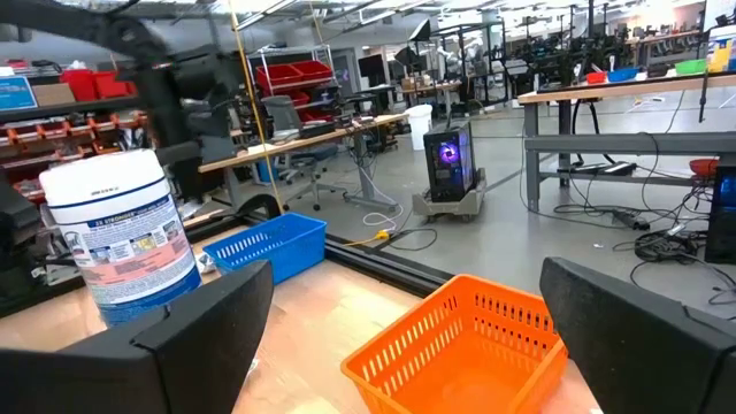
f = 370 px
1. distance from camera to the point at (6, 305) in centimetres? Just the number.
55.3
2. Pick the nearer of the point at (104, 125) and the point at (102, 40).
point at (102, 40)
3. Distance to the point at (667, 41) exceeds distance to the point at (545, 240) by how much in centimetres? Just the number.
143.1
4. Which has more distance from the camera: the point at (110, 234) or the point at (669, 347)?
point at (110, 234)
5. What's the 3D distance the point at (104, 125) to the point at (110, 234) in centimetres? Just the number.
199.9
